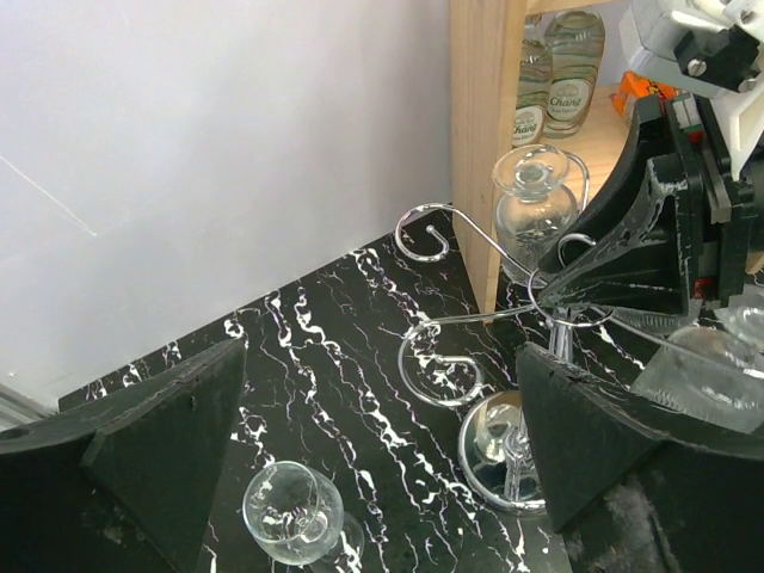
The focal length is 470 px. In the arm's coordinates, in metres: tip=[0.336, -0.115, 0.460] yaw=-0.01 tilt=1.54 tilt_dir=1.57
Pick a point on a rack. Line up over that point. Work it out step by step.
Rack: pixel (486, 26)
Where the gripper would land: (435, 569)
Error right in the picture ≈ 0.080 m
Error up in the picture ≈ 0.344 m
Picture right, in the arm's axes = (cos(yaw), sin(yaw)) = (cos(-0.01), sin(-0.01)) = (1.000, -0.010)
Picture up, in the arm's axes = (-sin(yaw), cos(yaw)) = (0.010, 1.000)
Move = error right × picture right + error up × picture up = 0.080 × (1.000, -0.010) + 0.344 × (0.010, 1.000) = (0.083, 0.343) m
New position = tip + move = (0.336, -0.115) + (0.083, 0.343) = (0.419, 0.228) m
Length of the move = √(0.083² + 0.343²) = 0.353 m
Lined up to begin with (within 0.02 m)? 0.353 ≥ 0.02, so no
